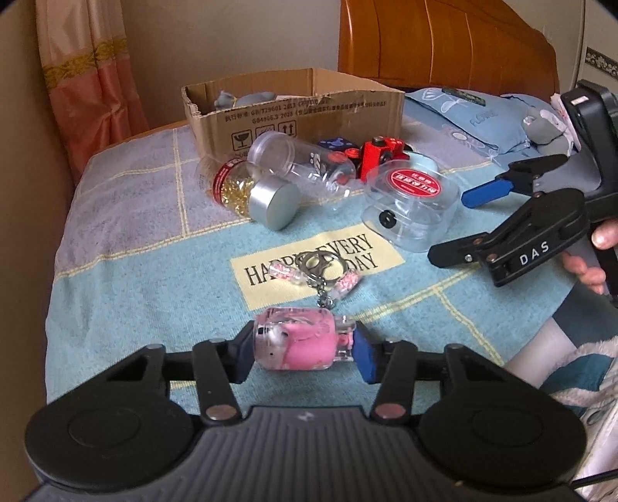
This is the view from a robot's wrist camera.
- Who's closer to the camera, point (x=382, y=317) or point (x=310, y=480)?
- Point (x=310, y=480)
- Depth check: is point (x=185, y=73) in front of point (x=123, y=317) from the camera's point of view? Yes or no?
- No
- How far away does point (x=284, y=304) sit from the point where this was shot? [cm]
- 18.1 cm
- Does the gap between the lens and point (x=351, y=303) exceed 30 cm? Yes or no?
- No
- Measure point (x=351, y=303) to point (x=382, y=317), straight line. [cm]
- 2.2 cm
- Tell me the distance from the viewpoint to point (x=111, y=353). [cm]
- 14.7 cm
